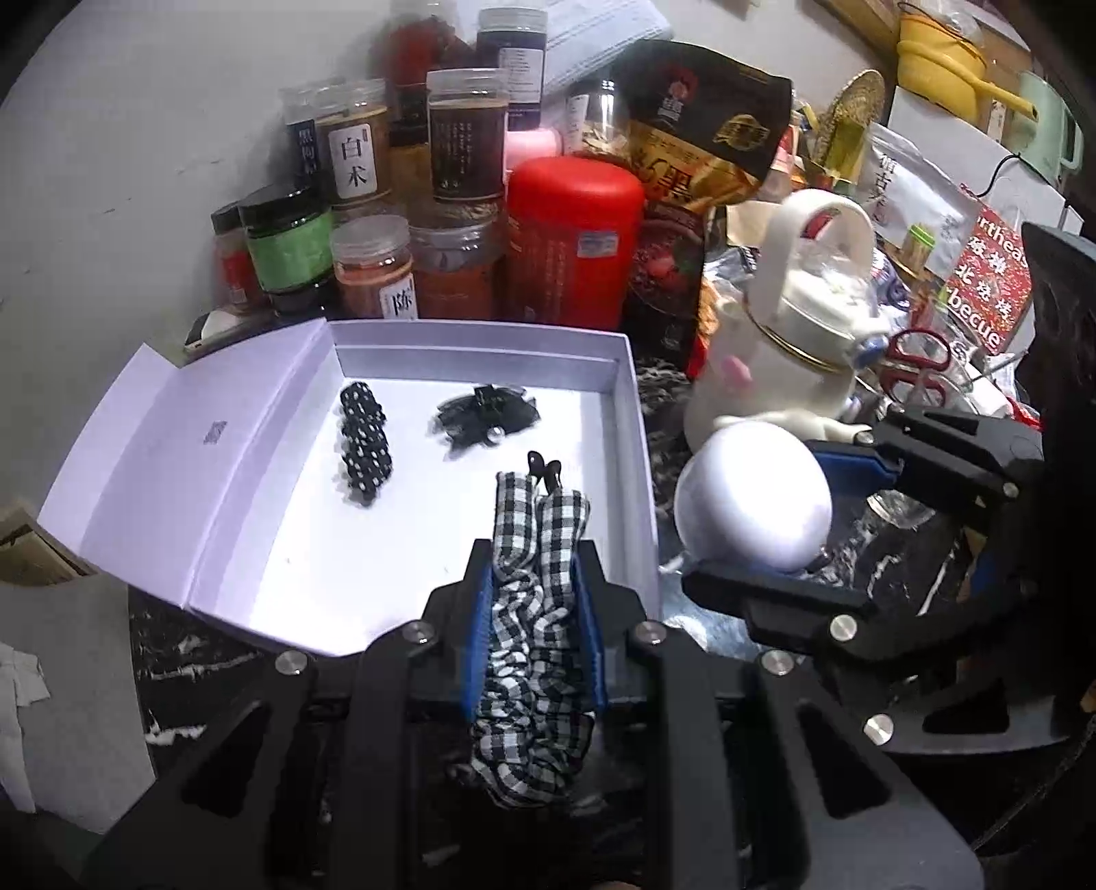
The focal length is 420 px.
Which direction word would mislead someone about where the black-and-white checked scrunchie is relative to the polka-dot hair clip at [365, 452], left or right?
Left
Suppose a half-photo thumbnail must exclude the polka-dot hair clip at [365, 452]. Which half, right or left, should it show?
Right
If a level laser beam moves upward across the image from its bottom, which of the red canister or the polka-dot hair clip at [365, 452] does it cross first?
The polka-dot hair clip
If a cord tied at the lens exactly reached the polka-dot hair clip at [365, 452], would it be too short for the black-and-white checked scrunchie?
No
